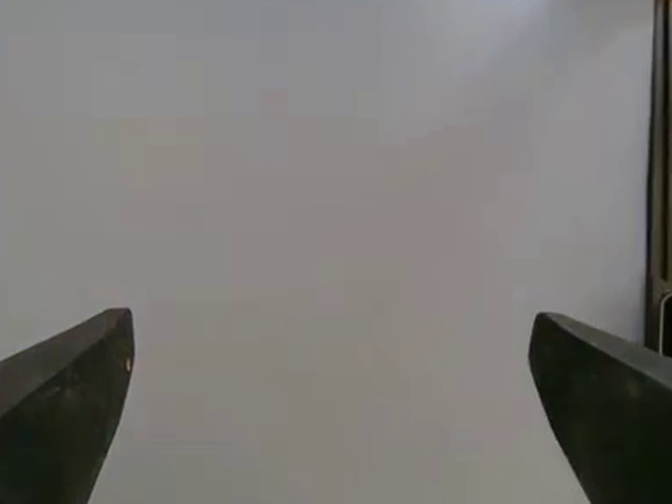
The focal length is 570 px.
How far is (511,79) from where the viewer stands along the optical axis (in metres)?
0.385

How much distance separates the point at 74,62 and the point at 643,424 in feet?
0.895

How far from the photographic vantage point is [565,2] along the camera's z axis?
43.9 cm

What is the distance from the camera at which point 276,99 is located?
0.303 m

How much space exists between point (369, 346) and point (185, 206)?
11.1 centimetres

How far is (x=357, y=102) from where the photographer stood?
0.326 metres

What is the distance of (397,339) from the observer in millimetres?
286

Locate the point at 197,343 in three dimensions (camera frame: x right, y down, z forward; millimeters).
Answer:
(-61, 40, 244)

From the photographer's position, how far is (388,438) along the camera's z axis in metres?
0.267

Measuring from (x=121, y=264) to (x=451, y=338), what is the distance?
6.57 inches

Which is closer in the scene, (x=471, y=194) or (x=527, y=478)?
(x=527, y=478)

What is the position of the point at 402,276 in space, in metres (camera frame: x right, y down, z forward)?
(0.033, 0.013, 0.299)

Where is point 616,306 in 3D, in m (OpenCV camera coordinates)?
(0.162, 0.032, 0.354)

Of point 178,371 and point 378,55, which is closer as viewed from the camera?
point 178,371

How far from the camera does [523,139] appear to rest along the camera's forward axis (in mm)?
371

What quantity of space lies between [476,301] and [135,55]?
21.8 centimetres

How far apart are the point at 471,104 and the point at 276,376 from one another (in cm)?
21.3

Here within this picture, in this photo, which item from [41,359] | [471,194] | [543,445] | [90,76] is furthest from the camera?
[471,194]

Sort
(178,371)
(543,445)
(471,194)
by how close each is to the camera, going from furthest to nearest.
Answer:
(471,194), (543,445), (178,371)

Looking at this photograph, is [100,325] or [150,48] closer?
[100,325]

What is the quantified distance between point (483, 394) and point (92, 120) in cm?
23.4

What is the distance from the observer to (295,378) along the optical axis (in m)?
0.258

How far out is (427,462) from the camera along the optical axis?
27.1cm
